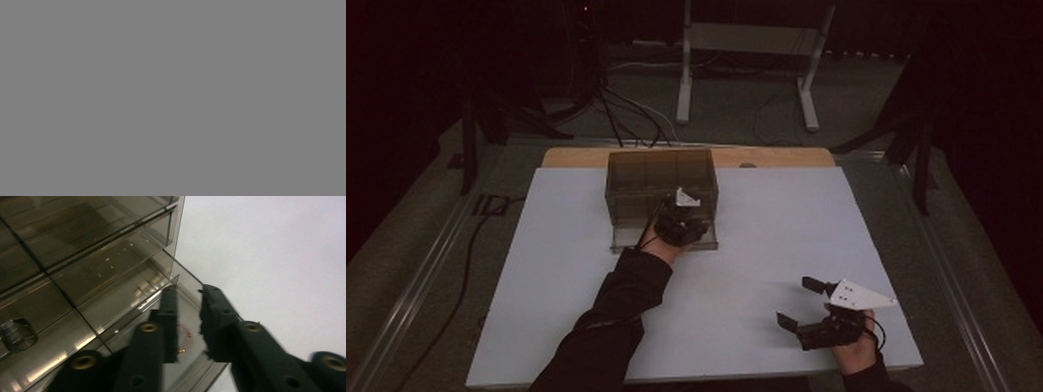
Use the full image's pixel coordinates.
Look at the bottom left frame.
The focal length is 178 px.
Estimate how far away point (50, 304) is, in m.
0.081
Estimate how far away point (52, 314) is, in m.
0.086
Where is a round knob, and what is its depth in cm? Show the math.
Position in the image: (16, 335)
Opposite edges: (9, 320), (26, 349)
Size in pixels = sqrt((26 - 9)^2 + (349 - 320)^2) = 34 px
Physical size ≈ 1.3 cm
Depth = focal length * physical size / size in pixels = 178 * 1.3 / 34 = 6.8 cm
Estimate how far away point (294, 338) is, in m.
0.148
